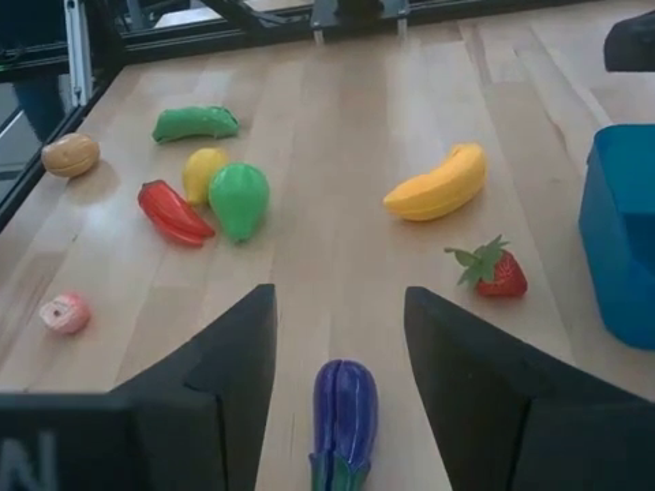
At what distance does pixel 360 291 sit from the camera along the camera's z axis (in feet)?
1.02

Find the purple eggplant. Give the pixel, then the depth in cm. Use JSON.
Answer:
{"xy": [343, 408], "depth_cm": 22.3}

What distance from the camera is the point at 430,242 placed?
0.33 meters

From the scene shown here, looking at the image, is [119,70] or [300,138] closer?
[300,138]

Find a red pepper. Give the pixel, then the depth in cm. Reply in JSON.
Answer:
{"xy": [173, 213], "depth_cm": 36.2}

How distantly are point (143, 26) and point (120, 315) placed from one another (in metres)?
0.56

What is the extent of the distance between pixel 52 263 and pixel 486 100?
1.423ft

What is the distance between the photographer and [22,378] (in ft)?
0.95

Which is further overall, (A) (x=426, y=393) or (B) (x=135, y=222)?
(B) (x=135, y=222)

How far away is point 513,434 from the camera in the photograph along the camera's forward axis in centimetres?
6.5

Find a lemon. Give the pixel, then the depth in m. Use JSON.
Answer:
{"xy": [202, 173], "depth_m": 0.369}

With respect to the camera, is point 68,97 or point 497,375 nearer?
point 497,375

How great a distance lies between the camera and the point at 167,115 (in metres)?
0.46

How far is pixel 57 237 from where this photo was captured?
0.39 meters

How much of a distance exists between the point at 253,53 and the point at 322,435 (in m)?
0.54

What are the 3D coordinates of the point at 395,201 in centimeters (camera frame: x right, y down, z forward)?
(5.0, -3.3, 33.5)

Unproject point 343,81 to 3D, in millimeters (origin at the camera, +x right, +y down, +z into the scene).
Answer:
(18, -190, 511)

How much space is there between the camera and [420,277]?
1.022 ft

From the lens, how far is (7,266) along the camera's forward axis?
1.227 ft

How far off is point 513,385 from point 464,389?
15 millimetres
